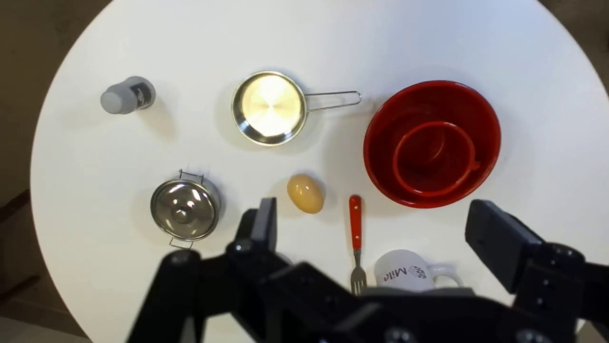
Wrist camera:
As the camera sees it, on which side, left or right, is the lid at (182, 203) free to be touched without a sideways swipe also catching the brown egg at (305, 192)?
left

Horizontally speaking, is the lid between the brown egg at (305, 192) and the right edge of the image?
no

